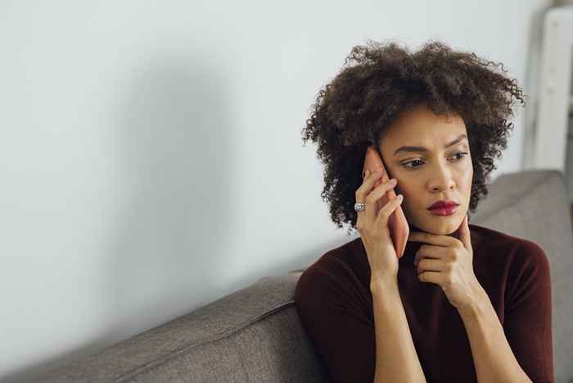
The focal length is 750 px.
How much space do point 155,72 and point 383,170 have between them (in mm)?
409

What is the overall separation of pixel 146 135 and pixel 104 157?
0.33 feet

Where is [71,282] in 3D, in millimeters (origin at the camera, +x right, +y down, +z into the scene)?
(-332, 141, 1163)

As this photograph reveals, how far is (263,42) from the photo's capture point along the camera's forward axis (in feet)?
4.85

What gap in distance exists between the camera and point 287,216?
5.37 feet

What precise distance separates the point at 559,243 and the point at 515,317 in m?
0.82

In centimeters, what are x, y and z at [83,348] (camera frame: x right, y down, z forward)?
(-33, 25, 121)

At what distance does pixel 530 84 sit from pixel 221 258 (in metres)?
1.80

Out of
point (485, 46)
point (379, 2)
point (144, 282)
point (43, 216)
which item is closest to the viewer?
point (43, 216)

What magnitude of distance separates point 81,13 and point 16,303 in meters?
0.43

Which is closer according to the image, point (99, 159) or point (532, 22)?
point (99, 159)

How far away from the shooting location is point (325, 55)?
1.67 m

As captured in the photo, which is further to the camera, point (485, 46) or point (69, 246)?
point (485, 46)

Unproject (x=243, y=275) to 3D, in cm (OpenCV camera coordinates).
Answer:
(-9, 17, 152)

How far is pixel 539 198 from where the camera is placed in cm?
200

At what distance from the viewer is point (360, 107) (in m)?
1.19

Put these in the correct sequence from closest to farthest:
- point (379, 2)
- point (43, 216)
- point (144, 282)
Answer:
point (43, 216), point (144, 282), point (379, 2)

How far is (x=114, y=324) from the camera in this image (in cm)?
126

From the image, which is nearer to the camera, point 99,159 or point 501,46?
point 99,159

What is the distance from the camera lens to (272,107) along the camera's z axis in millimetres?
1532

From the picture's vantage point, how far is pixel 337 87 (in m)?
1.23

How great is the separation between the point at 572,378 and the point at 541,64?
1369mm

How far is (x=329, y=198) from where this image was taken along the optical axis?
134 centimetres
